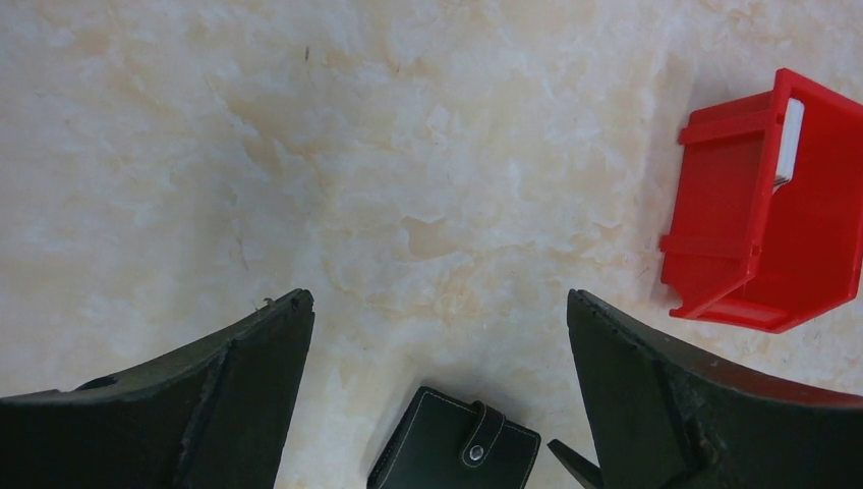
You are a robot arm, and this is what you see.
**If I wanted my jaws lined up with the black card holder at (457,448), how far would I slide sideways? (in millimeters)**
right by 12 millimeters

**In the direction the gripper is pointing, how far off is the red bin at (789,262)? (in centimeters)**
14.3 centimeters

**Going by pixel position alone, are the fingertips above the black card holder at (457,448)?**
yes

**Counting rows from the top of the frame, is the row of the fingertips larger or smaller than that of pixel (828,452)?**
smaller

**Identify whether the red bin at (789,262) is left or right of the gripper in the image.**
right

